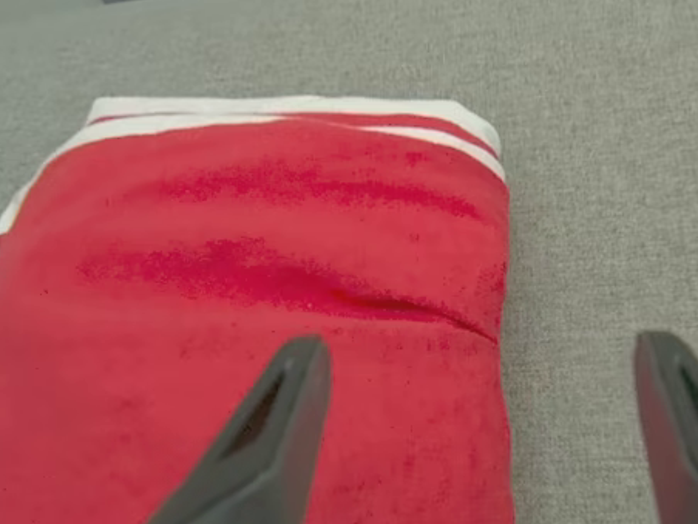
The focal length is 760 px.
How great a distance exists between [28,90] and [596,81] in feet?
0.790

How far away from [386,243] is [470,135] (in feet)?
0.169

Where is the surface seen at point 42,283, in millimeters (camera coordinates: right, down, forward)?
(-73, 6, 193)

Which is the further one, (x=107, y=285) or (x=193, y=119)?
(x=193, y=119)

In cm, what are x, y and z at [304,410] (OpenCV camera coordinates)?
(-0.5, 1.9, 9.6)

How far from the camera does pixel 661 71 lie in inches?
10.13

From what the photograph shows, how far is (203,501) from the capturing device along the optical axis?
0.265 ft

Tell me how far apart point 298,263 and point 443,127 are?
0.212 feet

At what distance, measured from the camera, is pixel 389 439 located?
0.162 m

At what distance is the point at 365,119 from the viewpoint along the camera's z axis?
0.719 feet

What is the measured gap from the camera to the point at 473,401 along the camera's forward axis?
0.171 metres

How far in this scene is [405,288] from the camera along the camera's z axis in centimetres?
18.2

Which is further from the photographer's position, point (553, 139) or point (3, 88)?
point (3, 88)

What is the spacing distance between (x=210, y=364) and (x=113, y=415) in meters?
0.023

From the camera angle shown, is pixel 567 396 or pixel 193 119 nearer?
pixel 567 396

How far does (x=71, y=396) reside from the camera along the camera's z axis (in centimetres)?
17.6

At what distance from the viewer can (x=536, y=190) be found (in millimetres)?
239
